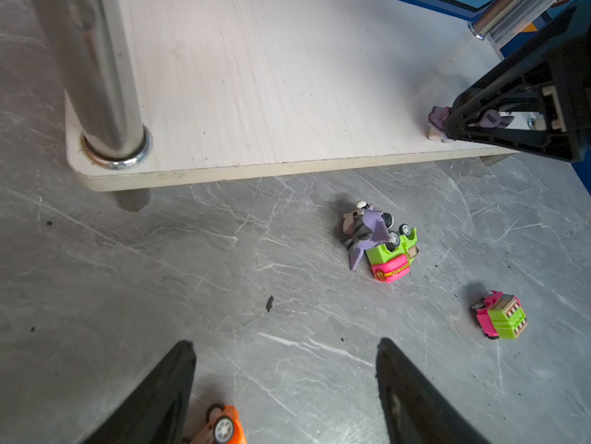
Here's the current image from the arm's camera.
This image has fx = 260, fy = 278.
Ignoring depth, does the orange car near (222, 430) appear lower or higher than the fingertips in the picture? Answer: The orange car near (222, 430) is lower in the picture.
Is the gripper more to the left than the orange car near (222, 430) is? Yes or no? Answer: no
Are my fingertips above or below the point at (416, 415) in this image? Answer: The fingertips appear above the point at (416, 415) in the image.
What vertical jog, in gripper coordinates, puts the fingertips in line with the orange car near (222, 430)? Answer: You'd move 0.074 m down.
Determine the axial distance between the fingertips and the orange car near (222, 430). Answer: Around 0.013 m forward.
